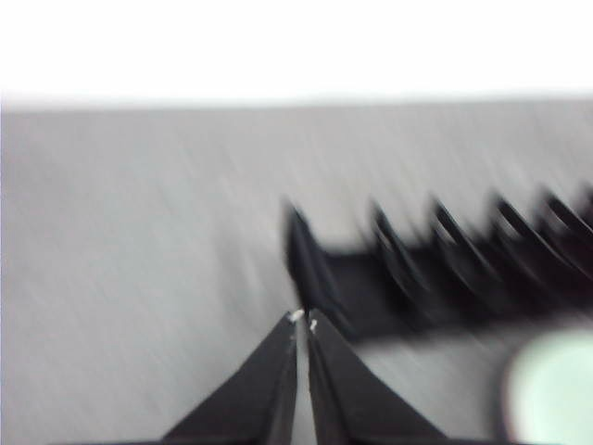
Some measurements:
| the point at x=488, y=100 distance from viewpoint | 817 mm |
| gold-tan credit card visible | No |
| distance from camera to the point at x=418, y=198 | 568 mm |
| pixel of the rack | x=436, y=278 |
